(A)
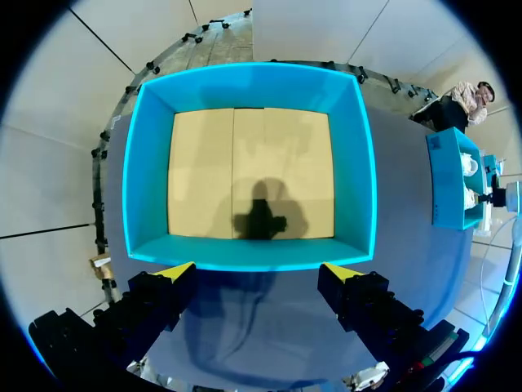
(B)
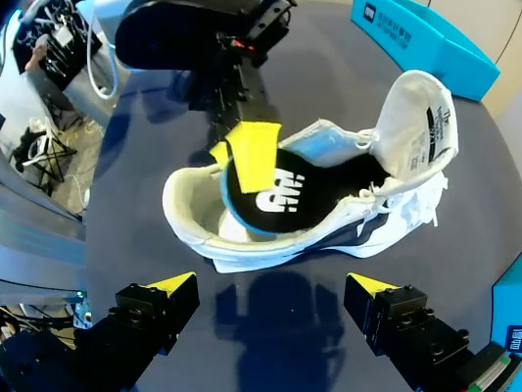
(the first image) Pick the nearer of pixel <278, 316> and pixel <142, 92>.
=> pixel <142, 92>
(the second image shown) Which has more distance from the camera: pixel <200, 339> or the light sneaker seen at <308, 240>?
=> pixel <200, 339>
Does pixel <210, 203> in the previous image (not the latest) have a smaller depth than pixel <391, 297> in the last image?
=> no
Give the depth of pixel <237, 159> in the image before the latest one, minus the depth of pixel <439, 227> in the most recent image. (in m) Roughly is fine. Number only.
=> 0.14
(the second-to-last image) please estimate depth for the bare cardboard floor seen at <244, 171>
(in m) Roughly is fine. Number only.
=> 0.34
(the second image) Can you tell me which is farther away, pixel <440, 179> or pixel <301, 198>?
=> pixel <440, 179>
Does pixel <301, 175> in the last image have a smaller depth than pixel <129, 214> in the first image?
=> yes
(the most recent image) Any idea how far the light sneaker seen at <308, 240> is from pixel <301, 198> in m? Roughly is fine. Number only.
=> 0.03
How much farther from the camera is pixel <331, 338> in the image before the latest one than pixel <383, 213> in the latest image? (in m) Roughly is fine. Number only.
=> 0.20
